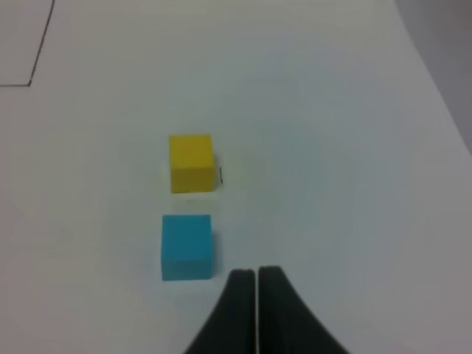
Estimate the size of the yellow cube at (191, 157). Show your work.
True size ~ 5.2 cm
Endpoints: (191, 135), (193, 191)
Size in pixels = sqrt((193 - 191)**2 + (191 - 135)**2) = 56 px
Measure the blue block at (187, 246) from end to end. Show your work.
True size ~ 5.2 cm
Endpoints: (187, 215), (187, 279)
Size in pixels = 279 - 215 = 64 px
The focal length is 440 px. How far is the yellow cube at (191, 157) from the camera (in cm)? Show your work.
Depth = focal length * true size / size in pixels = 440 * 5.2 / 56 = 40.9 cm
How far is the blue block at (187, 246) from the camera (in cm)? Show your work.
Depth = focal length * true size / size in pixels = 440 * 5.2 / 64 = 35.8 cm
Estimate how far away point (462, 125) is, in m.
0.496
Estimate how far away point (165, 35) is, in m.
0.560
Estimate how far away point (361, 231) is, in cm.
40.2
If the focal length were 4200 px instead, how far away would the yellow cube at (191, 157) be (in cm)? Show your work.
Depth = focal length * true size / size in pixels = 4200 * 5.2 / 56 = 390.0 cm
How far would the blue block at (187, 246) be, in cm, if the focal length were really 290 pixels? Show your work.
Depth = focal length * true size / size in pixels = 290 * 5.2 / 64 = 23.6 cm
